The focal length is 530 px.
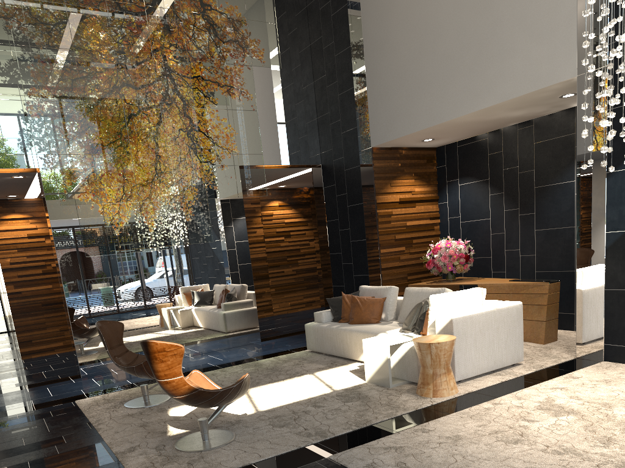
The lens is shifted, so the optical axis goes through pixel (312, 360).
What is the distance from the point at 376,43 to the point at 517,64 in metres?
2.46

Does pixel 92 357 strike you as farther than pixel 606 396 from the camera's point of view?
Yes

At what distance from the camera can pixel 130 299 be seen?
756 cm

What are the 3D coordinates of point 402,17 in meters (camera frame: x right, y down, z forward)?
(1.16, -4.43, 6.78)

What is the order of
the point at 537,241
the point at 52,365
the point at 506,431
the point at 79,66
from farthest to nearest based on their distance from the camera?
1. the point at 52,365
2. the point at 537,241
3. the point at 79,66
4. the point at 506,431

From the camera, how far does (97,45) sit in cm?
612

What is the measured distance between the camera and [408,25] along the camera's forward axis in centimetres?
673

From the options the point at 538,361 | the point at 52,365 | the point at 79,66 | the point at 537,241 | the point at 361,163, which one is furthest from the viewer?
the point at 52,365

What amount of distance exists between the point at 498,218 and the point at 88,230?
5785mm

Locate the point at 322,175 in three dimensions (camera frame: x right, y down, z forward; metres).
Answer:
(0.17, -3.16, 8.96)

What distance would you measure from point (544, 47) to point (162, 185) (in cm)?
456

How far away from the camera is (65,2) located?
5.90m

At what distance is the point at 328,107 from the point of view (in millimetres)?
8460

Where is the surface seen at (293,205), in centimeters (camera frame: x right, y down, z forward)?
(-44, -353, 1201)

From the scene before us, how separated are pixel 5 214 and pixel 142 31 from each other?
452cm

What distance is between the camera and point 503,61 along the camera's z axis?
5.70m

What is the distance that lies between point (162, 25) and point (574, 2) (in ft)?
15.2

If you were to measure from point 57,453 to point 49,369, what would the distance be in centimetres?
440

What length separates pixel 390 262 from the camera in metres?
8.22

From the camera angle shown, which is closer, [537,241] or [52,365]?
[537,241]

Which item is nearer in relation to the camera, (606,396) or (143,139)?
(606,396)

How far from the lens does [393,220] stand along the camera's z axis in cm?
815

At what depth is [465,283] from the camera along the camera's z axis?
7366 millimetres
